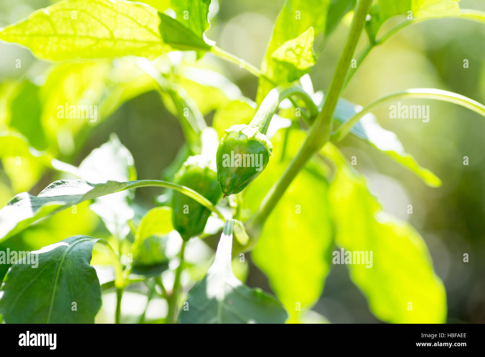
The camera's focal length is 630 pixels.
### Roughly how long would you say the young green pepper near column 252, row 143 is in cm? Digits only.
4.0

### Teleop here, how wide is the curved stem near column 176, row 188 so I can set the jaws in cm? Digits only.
0.2

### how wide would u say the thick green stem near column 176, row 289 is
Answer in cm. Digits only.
0.3

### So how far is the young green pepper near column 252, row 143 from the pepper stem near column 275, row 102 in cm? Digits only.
2.0

